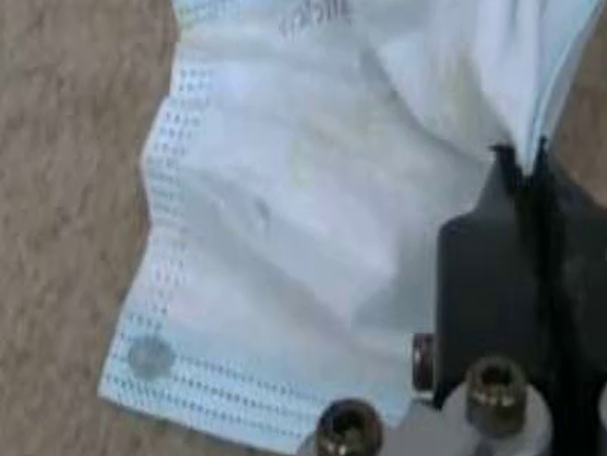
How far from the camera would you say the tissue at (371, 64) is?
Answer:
0.156 metres
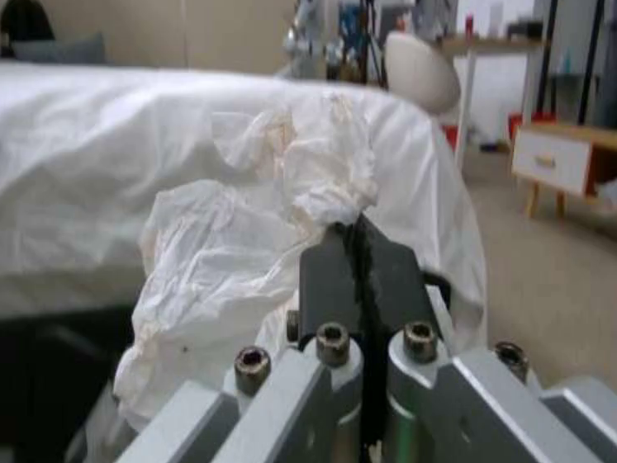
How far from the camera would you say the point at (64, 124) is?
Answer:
0.521 metres
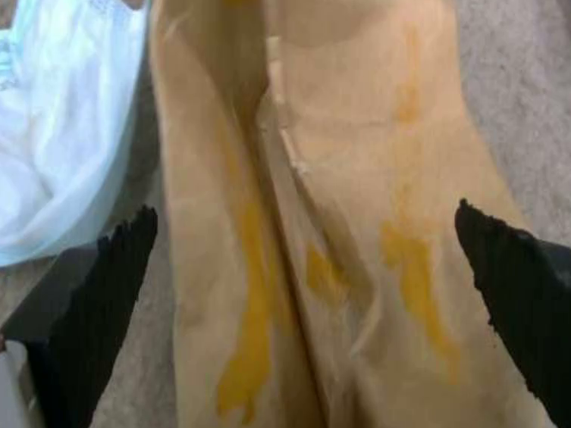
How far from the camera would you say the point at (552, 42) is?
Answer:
0.230 metres
